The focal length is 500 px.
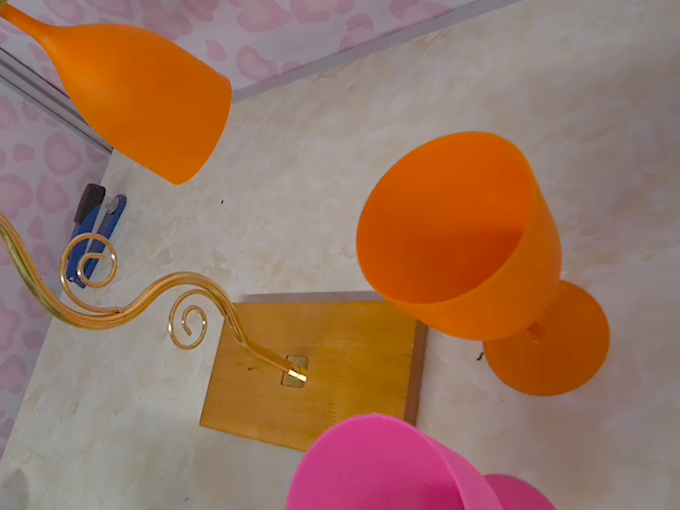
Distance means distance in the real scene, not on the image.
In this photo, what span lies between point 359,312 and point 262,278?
0.148m

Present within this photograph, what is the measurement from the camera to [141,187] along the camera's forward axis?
75.8 cm

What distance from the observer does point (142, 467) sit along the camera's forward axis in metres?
0.518

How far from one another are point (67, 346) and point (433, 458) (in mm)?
639

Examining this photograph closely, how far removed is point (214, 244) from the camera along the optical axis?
0.598 m

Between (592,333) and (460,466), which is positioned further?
(592,333)

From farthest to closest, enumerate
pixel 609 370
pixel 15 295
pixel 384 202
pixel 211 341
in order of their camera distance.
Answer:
pixel 15 295
pixel 211 341
pixel 609 370
pixel 384 202

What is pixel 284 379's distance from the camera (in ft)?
1.430

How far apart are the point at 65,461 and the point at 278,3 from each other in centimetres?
59.3

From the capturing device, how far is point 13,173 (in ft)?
2.592

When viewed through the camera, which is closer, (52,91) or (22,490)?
(22,490)

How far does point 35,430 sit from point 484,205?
0.691 metres

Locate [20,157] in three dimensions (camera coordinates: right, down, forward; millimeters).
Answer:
(-558, -158, 800)

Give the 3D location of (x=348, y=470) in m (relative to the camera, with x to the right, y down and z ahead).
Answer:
(0.002, 0.098, 0.242)

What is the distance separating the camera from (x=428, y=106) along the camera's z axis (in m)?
0.498

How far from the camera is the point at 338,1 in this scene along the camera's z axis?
571mm

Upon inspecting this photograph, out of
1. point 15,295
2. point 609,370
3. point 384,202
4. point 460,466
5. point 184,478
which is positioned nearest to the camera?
point 460,466

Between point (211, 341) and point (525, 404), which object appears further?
point (211, 341)

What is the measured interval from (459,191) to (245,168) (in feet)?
1.277

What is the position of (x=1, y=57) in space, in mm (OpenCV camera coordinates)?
(-556, -304, 755)

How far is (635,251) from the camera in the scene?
0.357 meters

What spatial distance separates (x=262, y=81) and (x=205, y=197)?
17.5 cm

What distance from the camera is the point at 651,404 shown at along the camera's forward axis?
1.048 ft
